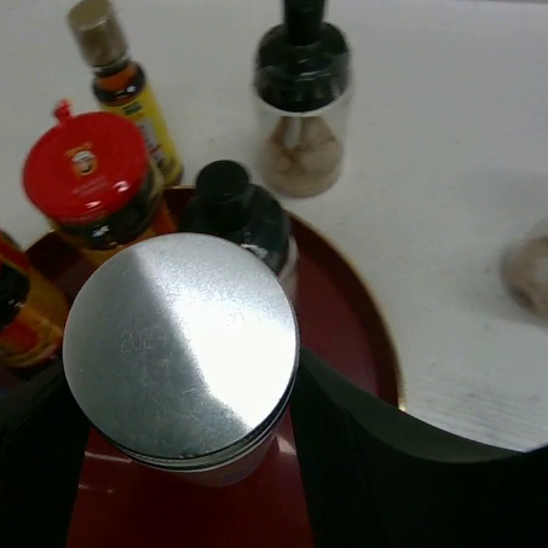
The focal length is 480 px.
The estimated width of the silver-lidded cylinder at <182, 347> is 0.057 metres.
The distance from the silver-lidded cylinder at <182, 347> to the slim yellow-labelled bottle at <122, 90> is 0.238 metres.
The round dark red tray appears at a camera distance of 0.289 metres.
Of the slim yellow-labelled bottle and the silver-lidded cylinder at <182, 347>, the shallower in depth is the silver-lidded cylinder.
